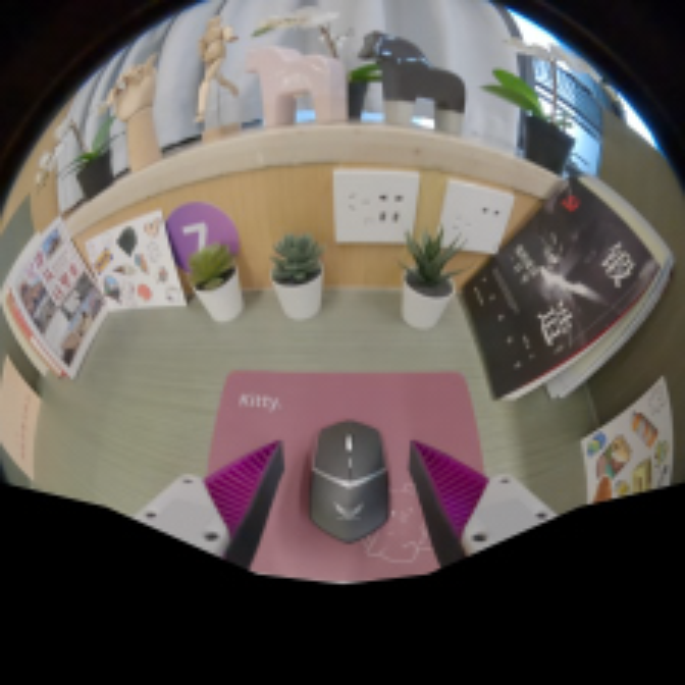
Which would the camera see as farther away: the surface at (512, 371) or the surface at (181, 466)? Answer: The surface at (512, 371).
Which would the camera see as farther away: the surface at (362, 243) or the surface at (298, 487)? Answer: The surface at (362, 243).
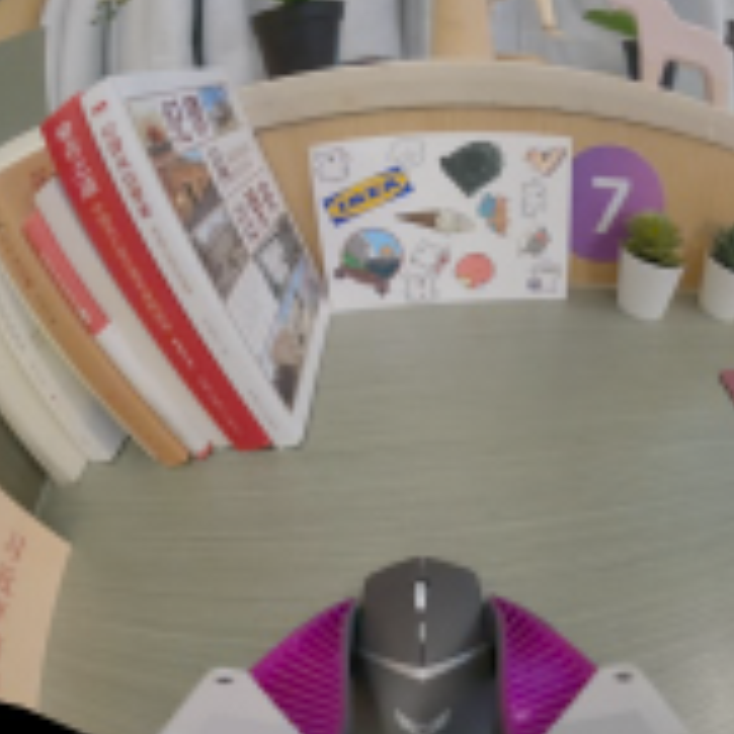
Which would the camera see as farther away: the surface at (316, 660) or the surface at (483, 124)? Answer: The surface at (483, 124).
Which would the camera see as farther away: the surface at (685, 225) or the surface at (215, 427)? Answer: The surface at (685, 225).
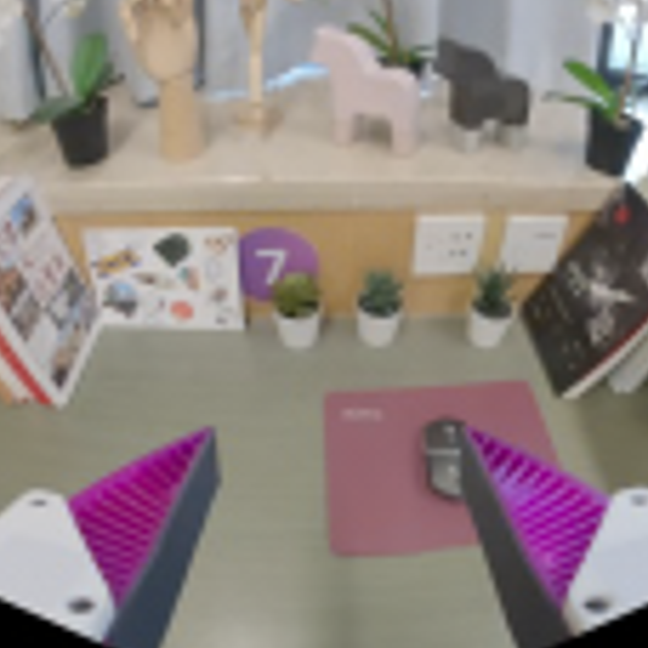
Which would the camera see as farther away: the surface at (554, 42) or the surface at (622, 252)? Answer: The surface at (554, 42).
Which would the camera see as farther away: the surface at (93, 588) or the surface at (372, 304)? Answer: The surface at (372, 304).
